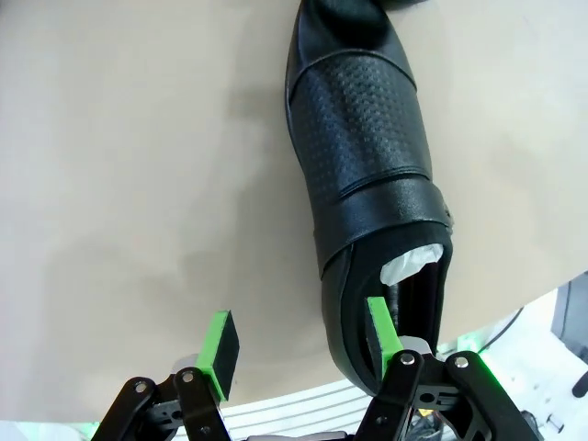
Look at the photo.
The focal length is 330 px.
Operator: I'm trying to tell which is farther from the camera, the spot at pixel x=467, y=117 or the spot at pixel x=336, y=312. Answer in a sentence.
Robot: Of the spot at pixel x=467, y=117 and the spot at pixel x=336, y=312, the more distant from the viewpoint is the spot at pixel x=467, y=117.
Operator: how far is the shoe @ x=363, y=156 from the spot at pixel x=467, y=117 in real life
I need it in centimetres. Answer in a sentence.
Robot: In the real scene, the spot at pixel x=467, y=117 and the shoe @ x=363, y=156 are separated by 14.1 cm, point to point.
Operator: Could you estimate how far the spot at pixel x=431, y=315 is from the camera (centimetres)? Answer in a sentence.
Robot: Seen from the camera, the spot at pixel x=431, y=315 lies at a depth of 16.8 cm.
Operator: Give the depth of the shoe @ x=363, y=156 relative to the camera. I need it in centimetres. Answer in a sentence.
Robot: The camera sees the shoe @ x=363, y=156 at a depth of 15.2 cm.
